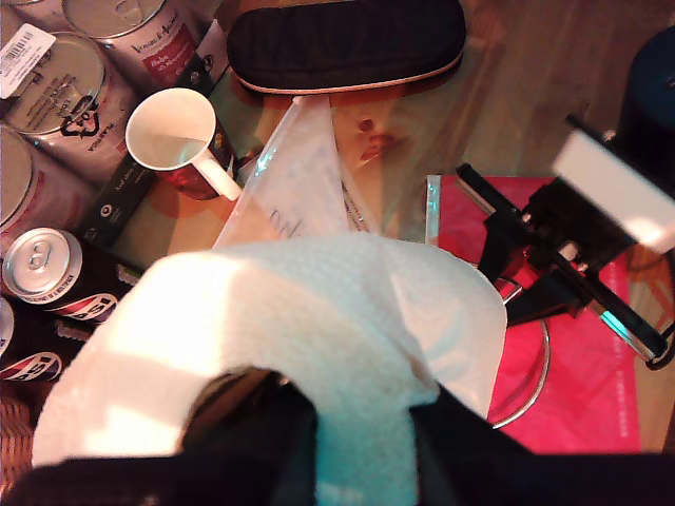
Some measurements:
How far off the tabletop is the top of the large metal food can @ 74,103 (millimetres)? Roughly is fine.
120
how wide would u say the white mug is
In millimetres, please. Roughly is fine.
74
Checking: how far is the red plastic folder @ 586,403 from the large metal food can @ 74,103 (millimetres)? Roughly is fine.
486
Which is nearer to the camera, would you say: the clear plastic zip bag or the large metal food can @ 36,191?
large metal food can
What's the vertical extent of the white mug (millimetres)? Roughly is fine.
80
